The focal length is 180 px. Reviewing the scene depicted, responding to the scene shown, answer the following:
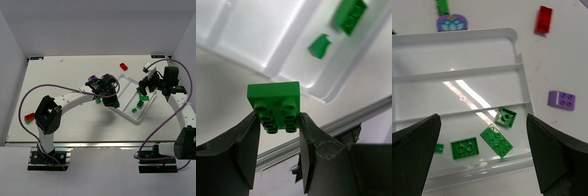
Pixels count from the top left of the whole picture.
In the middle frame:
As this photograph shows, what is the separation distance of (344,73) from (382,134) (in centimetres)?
45.9

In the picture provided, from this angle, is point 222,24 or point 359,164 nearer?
point 359,164

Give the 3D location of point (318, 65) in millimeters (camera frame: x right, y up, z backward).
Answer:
(41, 53, -296)

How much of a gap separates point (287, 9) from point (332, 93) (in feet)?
0.47

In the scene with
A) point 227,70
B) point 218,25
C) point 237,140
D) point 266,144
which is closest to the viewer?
point 237,140

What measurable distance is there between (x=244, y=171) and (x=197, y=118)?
170 mm

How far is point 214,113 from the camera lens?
23.8 cm

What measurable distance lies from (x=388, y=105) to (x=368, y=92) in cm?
16.9

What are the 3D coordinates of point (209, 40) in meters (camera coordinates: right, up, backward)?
(-0.089, 0.061, -0.186)

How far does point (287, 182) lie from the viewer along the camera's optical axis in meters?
0.45

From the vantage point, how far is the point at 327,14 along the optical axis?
254mm

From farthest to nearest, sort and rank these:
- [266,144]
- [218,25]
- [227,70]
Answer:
[266,144]
[227,70]
[218,25]

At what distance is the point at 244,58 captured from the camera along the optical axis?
21.8 cm

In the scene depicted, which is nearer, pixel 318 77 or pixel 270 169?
pixel 318 77

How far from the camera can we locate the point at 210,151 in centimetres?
6.7

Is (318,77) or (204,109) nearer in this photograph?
(204,109)

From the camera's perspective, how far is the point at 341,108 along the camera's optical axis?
0.41m

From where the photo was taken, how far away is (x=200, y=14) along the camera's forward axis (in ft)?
0.56

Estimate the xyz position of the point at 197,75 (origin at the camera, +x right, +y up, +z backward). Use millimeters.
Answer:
(-111, 25, -200)

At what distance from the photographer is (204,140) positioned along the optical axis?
0.821 ft

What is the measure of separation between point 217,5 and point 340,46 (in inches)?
7.67

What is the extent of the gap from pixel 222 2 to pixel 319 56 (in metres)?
0.14

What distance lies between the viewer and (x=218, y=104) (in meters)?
0.23
